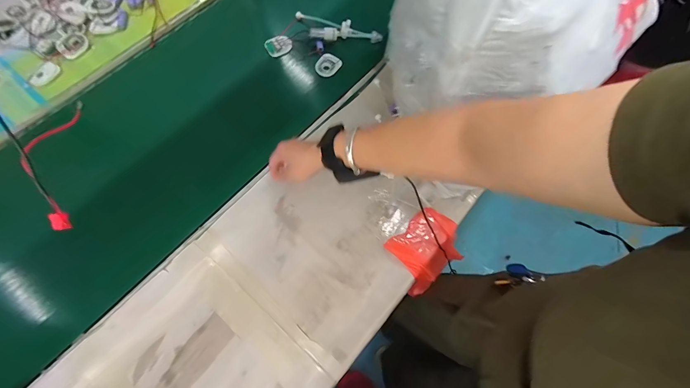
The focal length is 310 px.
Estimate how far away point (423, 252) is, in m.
0.565
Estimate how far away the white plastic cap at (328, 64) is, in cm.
71.0
